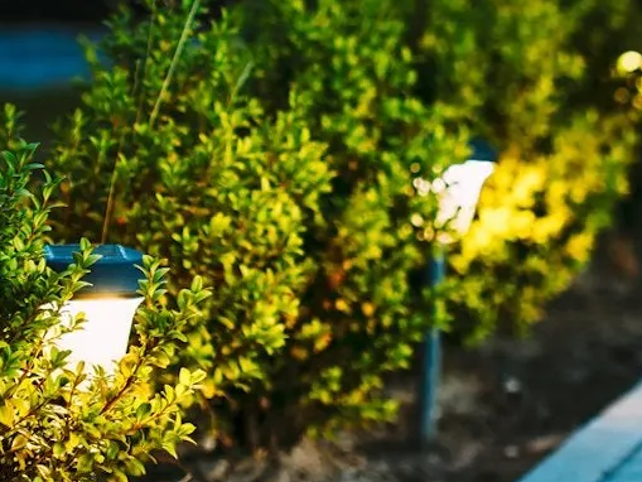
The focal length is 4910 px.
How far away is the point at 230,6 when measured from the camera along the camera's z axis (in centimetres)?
1116

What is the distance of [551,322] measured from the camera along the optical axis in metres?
15.2

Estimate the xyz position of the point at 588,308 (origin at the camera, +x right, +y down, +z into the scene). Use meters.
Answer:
(0.86, 0.22, 15.76)

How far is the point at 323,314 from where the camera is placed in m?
11.0

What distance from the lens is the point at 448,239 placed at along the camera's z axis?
11.7 meters

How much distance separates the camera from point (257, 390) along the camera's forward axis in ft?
36.4

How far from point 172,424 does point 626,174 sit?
7.12 meters

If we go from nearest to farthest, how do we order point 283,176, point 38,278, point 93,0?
1. point 38,278
2. point 283,176
3. point 93,0

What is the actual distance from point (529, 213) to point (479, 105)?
378 millimetres

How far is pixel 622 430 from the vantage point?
37.3ft

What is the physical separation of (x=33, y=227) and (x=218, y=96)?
2.04 metres

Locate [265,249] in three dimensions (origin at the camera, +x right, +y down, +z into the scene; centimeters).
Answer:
(-11, 2, 990)

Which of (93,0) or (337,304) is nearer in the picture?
(337,304)

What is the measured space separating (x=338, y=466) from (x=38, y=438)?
11.7 ft

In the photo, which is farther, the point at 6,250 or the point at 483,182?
the point at 483,182

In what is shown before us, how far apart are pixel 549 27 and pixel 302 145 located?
3.20m

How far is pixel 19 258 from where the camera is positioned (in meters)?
8.04

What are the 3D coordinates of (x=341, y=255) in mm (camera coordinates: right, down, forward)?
(45, 32, 10892)

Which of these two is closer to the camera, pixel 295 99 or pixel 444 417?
pixel 295 99

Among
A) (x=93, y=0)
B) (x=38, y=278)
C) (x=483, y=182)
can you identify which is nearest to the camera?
(x=38, y=278)

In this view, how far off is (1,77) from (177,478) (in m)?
14.4

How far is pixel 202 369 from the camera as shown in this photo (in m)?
8.86

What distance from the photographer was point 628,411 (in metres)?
11.7
